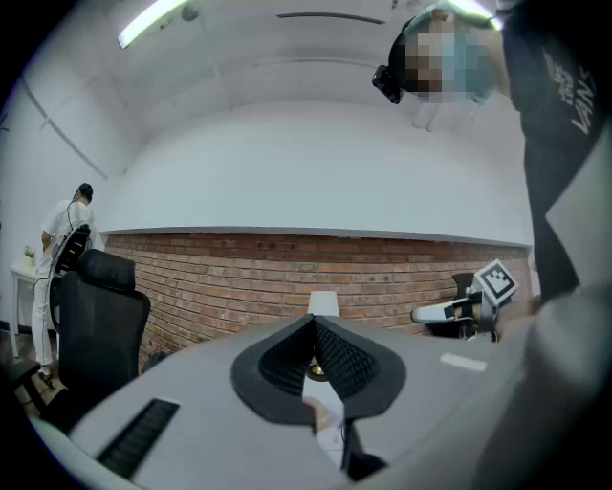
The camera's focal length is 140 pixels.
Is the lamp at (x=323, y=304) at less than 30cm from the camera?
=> no
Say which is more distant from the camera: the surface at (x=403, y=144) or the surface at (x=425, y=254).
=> The surface at (x=403, y=144).
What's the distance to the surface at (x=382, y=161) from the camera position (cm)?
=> Roughly 85.4cm.
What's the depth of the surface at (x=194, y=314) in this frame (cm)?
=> It's about 68.7cm away.
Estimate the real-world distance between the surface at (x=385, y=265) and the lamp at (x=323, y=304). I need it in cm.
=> About 44.9cm.
